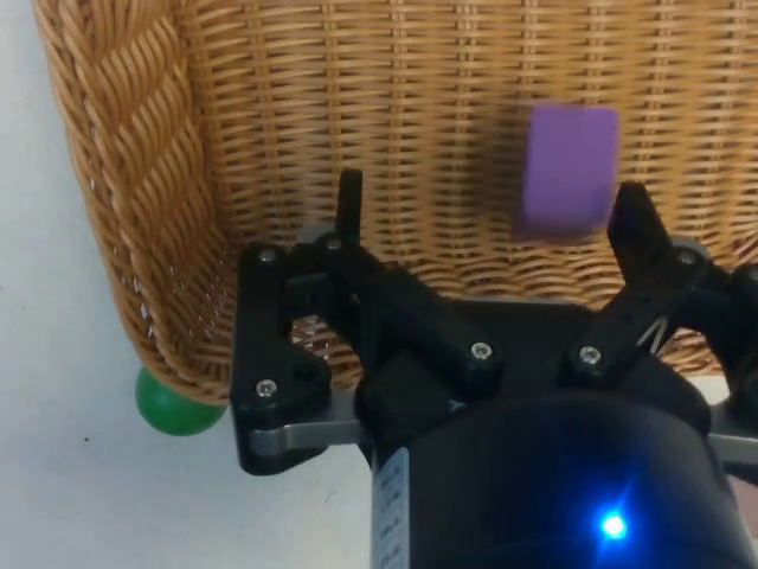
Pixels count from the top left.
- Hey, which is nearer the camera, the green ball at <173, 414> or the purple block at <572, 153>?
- The purple block.
